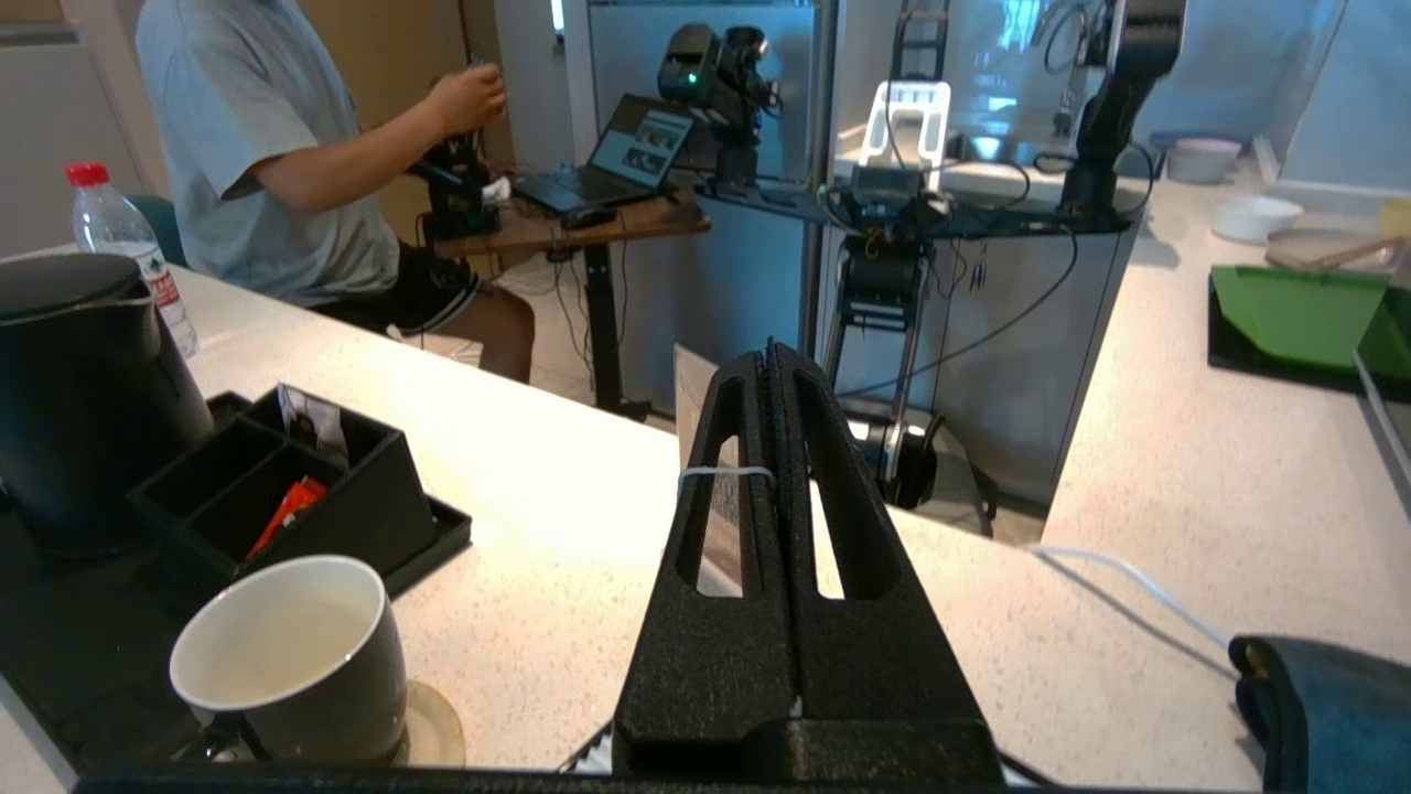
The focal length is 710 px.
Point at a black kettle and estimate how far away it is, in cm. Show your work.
Location: (105, 411)
Edge pixels: (106, 255), (106, 554)
Size in the image = 554 − 255 = 299 px
Physical size ≈ 21.1 cm
Depth = focal length × physical size ÷ size in the image = 710 × 21.1 ÷ 299 = 50.1 cm
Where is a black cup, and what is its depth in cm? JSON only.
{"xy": [281, 626], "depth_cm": 34.3}
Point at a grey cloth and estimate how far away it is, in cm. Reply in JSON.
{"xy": [251, 103], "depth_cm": 106.8}
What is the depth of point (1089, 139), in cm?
110.8
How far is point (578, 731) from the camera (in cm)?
37.8
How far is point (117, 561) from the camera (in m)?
0.499
